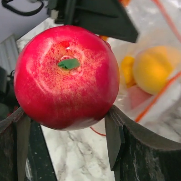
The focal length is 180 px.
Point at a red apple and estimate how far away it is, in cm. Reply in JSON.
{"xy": [67, 75], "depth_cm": 10.4}
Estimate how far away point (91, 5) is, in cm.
19.8
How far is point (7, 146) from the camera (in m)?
0.083
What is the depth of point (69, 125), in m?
0.113
